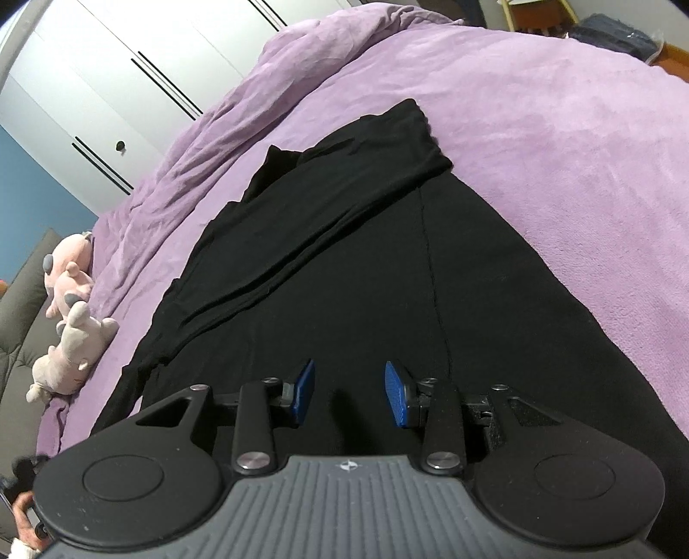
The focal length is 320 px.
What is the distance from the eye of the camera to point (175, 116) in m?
1.685

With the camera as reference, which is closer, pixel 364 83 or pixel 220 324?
pixel 220 324

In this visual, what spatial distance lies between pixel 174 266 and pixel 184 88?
176.2cm

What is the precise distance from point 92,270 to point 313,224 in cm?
127.9

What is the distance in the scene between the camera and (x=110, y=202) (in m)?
1.941

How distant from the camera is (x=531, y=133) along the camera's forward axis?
7.33 inches

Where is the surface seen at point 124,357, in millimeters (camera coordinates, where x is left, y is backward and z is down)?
(441, -514, 130)

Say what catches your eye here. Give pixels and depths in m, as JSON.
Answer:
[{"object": "purple blanket", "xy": [538, 129], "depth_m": 0.183}, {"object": "black long-sleeved garment", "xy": [345, 257], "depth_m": 0.228}]

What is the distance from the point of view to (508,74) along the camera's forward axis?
24.8 centimetres

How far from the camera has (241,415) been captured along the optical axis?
0.244 ft

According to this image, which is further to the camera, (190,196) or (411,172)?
(190,196)

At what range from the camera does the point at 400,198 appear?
228 millimetres

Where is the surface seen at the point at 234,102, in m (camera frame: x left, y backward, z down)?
(0.317, -0.740, -0.528)

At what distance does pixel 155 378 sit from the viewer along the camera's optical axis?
338mm

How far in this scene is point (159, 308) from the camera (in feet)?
1.520

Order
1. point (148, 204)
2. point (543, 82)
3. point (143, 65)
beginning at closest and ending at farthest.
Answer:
point (543, 82)
point (148, 204)
point (143, 65)

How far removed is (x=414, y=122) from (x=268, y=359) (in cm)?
25.0

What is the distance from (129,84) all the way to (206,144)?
155.6 cm
